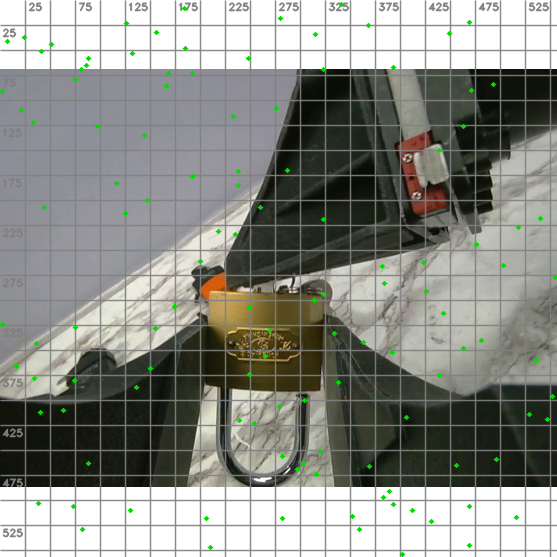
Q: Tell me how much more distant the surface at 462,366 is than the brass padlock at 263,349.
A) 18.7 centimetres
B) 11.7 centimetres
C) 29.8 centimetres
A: B
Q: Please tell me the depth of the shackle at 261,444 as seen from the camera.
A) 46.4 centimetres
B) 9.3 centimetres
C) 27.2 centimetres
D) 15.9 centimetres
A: C
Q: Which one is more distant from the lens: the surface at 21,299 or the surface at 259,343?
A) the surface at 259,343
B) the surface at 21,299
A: B
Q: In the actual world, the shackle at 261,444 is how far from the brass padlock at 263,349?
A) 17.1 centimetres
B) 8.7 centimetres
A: A
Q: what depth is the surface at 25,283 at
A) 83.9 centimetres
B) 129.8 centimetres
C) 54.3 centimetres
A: C
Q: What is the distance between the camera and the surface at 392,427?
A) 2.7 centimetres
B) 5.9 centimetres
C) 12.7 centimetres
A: B
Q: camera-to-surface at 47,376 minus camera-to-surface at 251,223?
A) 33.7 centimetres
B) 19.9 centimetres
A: A
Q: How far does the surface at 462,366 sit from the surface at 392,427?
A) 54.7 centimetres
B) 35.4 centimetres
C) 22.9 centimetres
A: C
